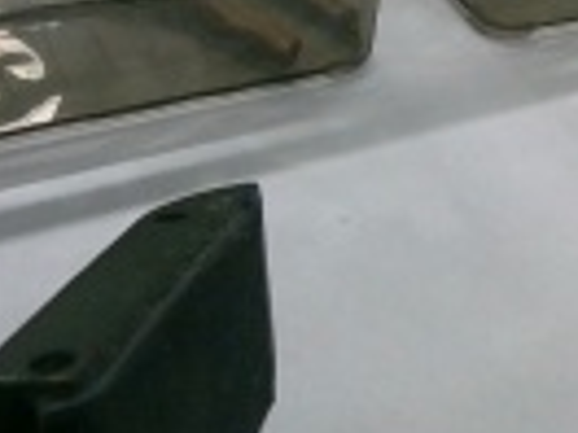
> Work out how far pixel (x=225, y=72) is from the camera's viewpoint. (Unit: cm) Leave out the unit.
22.0
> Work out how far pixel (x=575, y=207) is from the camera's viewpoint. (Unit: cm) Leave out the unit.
20.9
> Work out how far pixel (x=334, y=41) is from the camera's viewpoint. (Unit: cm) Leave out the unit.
22.6
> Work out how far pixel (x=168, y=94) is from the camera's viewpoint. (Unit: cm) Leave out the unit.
21.8
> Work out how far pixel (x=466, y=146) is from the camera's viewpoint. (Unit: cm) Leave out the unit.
22.1
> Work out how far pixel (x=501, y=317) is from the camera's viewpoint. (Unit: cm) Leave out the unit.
18.6
